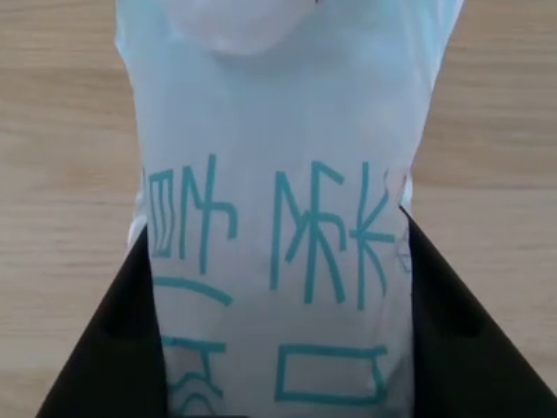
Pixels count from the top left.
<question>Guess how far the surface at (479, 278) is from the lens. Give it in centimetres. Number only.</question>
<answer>20.7</answer>
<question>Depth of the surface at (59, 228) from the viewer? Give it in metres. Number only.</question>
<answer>0.213</answer>
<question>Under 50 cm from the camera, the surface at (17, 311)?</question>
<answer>Yep.</answer>
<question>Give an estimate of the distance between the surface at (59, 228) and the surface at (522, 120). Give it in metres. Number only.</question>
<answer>0.226</answer>
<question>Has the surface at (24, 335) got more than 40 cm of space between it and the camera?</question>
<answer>Nope.</answer>
